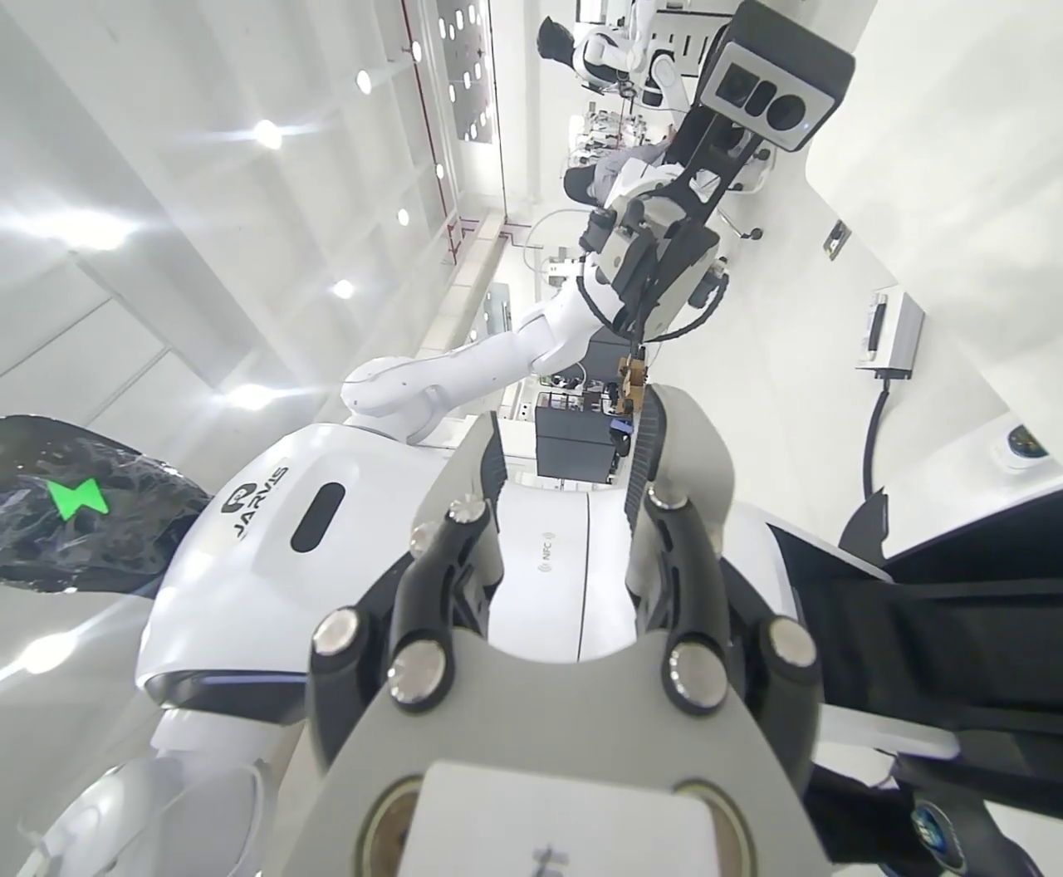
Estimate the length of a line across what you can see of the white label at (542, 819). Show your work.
Physical size: about 3.7 cm
Edge pixels: (413, 819), (711, 819)
Size in the image = 711 - 413 = 298 px
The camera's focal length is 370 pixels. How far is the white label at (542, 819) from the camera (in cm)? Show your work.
Distance = focal length * physical size / size in the image = 370 * 3.7 / 298 = 4.6 cm
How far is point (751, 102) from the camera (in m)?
0.195
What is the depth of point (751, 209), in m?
2.213
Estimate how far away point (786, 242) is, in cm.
178.6
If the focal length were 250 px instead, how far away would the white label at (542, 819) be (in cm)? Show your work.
Distance = focal length * physical size / size in the image = 250 * 3.7 / 298 = 3.1 cm
